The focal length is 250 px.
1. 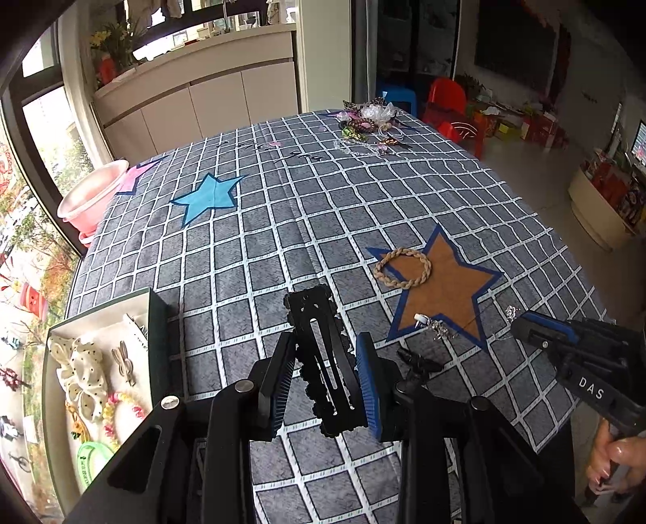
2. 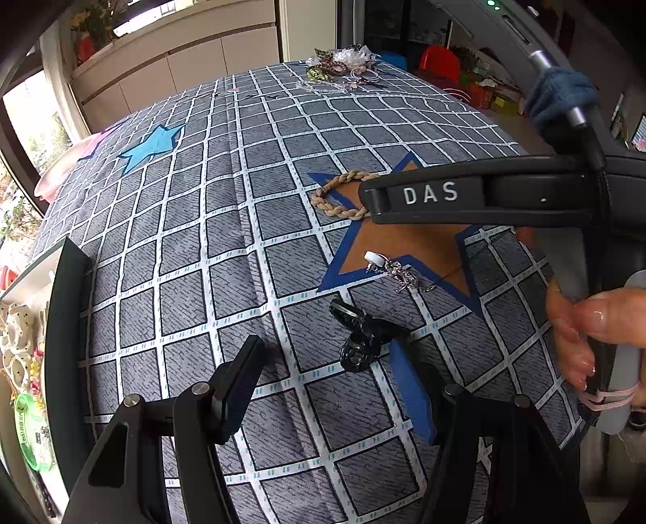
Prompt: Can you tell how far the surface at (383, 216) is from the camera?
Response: roughly 9.5 centimetres

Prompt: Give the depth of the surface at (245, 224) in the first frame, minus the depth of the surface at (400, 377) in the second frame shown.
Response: 19.5 centimetres

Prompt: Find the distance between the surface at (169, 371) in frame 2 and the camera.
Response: roughly 11.4 centimetres

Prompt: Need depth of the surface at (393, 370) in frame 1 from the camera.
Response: roughly 8.8 centimetres

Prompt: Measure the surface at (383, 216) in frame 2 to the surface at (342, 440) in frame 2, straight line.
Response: roughly 10.3 centimetres

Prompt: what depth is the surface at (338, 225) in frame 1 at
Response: roughly 28.5 centimetres

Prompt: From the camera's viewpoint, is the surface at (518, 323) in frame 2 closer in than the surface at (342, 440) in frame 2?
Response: no

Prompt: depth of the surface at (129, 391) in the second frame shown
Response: roughly 10.5 centimetres

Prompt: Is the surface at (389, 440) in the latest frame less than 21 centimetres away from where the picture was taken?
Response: yes

